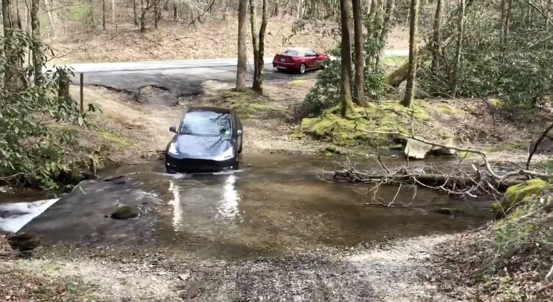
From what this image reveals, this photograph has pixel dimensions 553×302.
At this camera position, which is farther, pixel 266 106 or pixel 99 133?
pixel 266 106

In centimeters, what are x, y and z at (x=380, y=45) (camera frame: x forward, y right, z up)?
(2052, 438, 441)

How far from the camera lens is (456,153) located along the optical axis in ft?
52.3

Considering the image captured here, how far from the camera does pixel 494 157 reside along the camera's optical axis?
15352 mm

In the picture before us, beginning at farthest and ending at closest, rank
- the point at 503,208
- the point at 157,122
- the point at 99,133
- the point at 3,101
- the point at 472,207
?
the point at 157,122
the point at 99,133
the point at 472,207
the point at 503,208
the point at 3,101

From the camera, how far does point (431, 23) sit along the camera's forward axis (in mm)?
23578

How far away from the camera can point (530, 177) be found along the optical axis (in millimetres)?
9430

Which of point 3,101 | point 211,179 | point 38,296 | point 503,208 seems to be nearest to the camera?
point 38,296

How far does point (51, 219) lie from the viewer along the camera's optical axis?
32.8ft

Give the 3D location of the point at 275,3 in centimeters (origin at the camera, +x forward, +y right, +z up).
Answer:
(3362, -9, 1012)

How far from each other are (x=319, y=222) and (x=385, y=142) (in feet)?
26.0

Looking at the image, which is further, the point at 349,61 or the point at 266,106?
the point at 266,106

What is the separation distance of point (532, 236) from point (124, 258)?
19.3 ft

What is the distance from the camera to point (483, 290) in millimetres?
5863

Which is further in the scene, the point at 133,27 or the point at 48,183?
the point at 133,27

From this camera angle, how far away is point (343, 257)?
773cm

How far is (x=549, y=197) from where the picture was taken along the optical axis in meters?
7.14

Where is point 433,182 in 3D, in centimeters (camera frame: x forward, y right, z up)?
(1162, 372, -75)

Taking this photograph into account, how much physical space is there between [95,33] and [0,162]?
35.0 meters

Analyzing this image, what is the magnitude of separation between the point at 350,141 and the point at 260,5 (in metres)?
25.2

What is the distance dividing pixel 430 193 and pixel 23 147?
343 inches

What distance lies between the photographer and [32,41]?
775 cm

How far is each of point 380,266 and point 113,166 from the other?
1008 centimetres
